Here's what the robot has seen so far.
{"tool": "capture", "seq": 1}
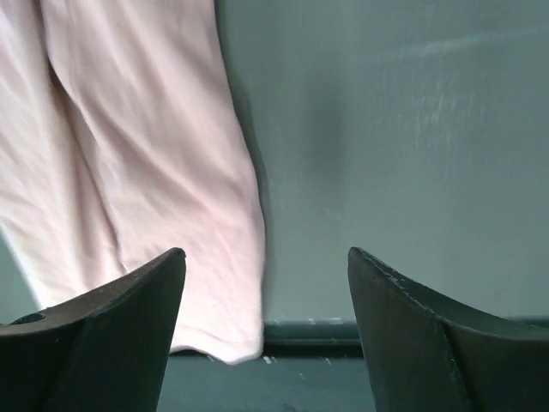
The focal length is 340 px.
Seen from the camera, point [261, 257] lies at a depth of 236 millimetres.
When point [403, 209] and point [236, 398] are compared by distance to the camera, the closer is point [403, 209].
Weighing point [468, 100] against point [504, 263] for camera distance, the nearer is point [468, 100].
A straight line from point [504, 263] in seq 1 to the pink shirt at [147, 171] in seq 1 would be 241 millimetres long.
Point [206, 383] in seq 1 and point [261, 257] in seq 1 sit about 161 millimetres from each other.
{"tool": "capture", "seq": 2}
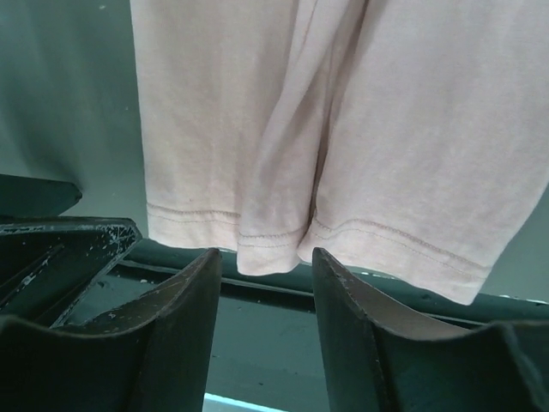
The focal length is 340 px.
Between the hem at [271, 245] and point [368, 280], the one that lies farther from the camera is point [368, 280].
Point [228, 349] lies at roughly 271 millimetres from the camera.
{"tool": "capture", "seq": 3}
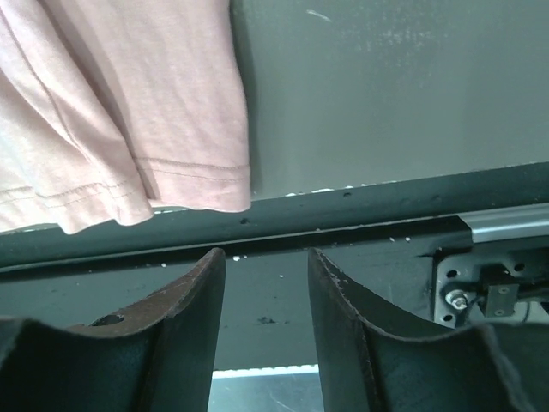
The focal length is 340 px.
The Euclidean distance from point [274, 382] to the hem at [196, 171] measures 204 millimetres.
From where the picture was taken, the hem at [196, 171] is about 184 millimetres away.
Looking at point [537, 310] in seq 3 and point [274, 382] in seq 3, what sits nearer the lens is point [537, 310] in seq 3.
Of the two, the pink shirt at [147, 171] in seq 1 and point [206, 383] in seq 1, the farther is point [206, 383] in seq 1.
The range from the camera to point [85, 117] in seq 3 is 174 millimetres.
